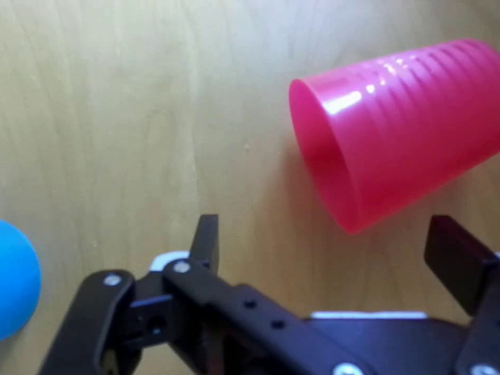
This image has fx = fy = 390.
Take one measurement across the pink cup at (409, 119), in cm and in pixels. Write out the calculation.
True size ~ 6.0 cm
Opposite edges: (393, 55), (428, 191)
Apparent size = sqrt((428 - 393)**2 + (191 - 55)**2) = 140 px
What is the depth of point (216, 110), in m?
0.227
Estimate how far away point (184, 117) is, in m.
0.228
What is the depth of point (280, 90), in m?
0.223
